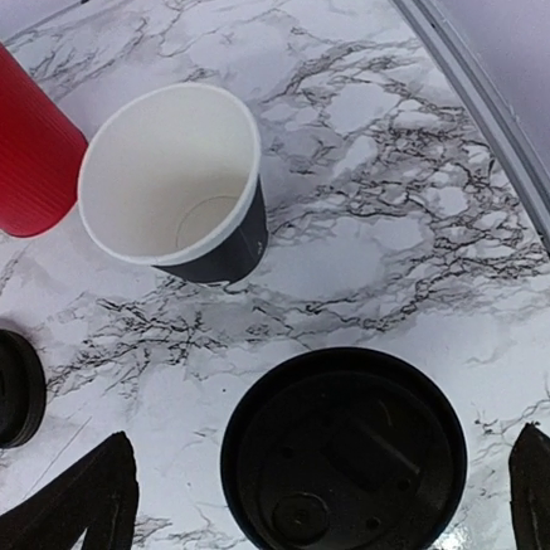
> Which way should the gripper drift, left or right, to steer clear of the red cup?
Right.
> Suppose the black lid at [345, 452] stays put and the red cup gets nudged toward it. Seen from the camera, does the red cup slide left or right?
Right.
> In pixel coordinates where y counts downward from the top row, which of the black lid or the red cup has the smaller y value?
The red cup.
